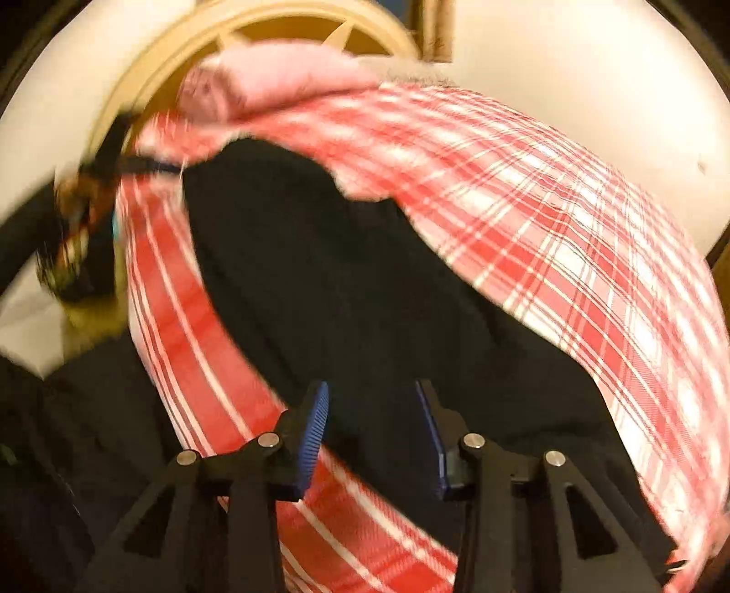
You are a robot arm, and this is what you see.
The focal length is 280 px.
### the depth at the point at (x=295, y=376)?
205 millimeters

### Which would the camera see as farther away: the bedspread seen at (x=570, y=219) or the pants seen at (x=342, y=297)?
The bedspread

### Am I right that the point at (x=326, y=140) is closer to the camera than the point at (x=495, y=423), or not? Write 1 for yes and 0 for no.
0

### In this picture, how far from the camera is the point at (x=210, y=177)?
318 millimeters

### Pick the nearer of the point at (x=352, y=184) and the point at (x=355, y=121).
The point at (x=352, y=184)

